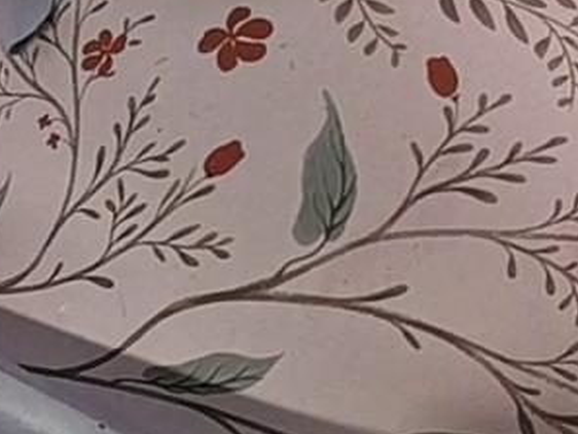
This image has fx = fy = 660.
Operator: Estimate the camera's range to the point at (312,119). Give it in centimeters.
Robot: 13.8 centimeters
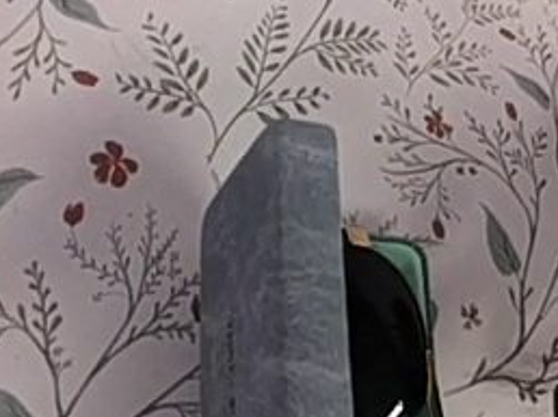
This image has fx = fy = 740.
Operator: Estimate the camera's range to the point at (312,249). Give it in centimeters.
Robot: 17.0 centimeters
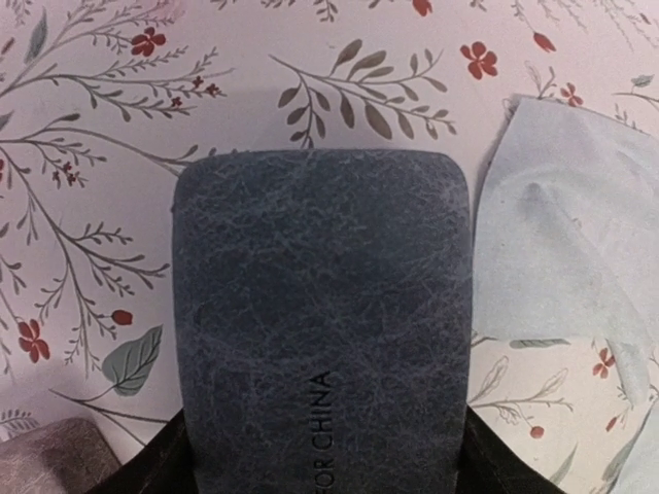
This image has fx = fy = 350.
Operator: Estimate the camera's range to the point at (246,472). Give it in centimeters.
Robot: 6.5 centimeters
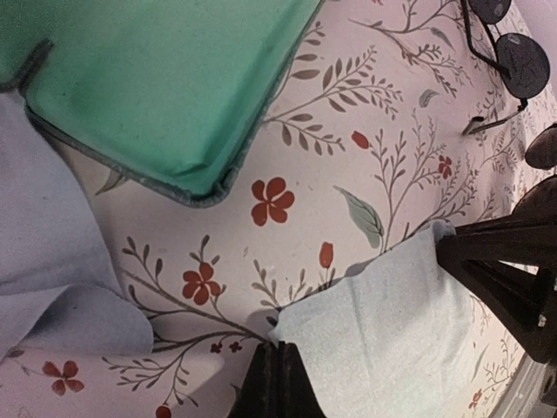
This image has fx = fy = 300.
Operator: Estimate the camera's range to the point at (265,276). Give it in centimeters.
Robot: 9.7 centimeters
